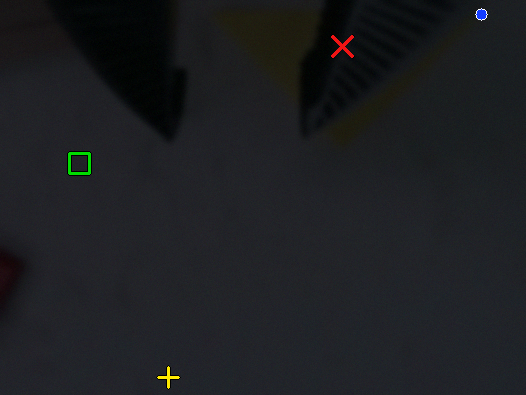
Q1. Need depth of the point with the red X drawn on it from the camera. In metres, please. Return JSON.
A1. {"result_m": 0.094}

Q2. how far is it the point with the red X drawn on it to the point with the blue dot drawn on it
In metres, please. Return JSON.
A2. {"result_m": 0.108}

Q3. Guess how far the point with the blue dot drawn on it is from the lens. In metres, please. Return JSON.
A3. {"result_m": 0.173}

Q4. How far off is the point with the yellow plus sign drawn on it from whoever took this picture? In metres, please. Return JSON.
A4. {"result_m": 0.192}

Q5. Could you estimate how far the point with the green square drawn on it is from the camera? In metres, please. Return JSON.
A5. {"result_m": 0.181}

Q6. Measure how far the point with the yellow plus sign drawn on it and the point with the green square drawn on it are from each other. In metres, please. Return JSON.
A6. {"result_m": 0.092}

